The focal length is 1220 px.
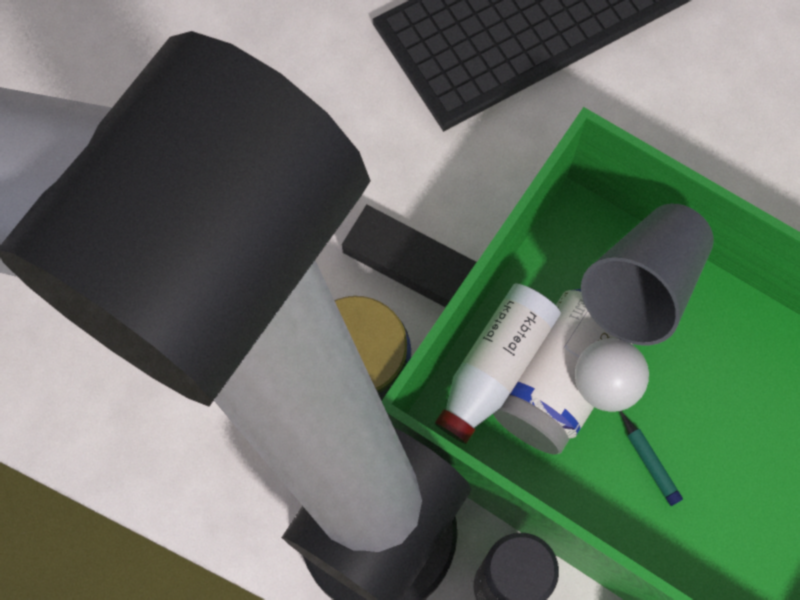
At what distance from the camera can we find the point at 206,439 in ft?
3.352

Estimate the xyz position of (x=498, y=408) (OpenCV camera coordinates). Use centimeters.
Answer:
(7.8, 8.6, 95.9)

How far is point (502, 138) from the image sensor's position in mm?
1112

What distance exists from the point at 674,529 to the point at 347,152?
65.1 cm

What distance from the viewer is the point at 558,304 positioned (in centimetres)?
100.7

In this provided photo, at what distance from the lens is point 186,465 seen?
3.329ft

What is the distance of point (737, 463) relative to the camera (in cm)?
101.5

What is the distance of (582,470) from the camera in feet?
3.320

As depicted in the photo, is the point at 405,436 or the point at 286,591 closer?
the point at 405,436

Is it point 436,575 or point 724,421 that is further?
point 724,421

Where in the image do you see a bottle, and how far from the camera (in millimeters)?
[497,360], 948 millimeters

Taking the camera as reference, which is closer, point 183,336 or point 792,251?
point 183,336

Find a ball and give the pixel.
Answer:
[611, 374]

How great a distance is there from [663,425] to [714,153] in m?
0.261

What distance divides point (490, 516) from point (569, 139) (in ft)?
1.033

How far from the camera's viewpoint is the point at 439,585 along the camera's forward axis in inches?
38.77

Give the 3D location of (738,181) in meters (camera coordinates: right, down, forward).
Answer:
(0.306, -0.107, 1.099)

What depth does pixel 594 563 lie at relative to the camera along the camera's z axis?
926mm

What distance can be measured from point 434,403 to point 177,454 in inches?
8.65
